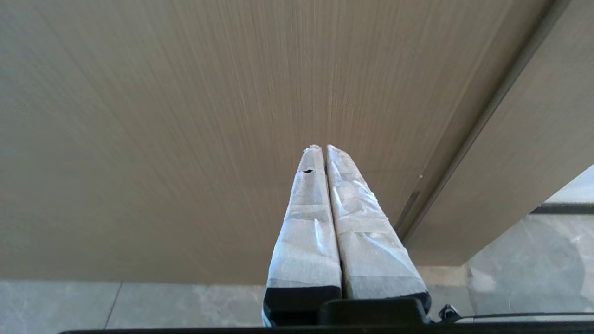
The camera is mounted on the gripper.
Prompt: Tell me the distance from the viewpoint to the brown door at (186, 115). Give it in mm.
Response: Approximately 295 millimetres.

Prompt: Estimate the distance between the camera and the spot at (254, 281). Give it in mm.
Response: Approximately 730 millimetres.

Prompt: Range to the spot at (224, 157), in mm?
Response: Approximately 348 millimetres.

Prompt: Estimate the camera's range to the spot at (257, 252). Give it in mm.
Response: Approximately 585 millimetres.

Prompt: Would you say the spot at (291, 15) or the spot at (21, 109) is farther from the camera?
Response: The spot at (21, 109).

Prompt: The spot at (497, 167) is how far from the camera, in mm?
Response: Approximately 417 millimetres.

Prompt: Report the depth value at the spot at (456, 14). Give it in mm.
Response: Approximately 200 millimetres.

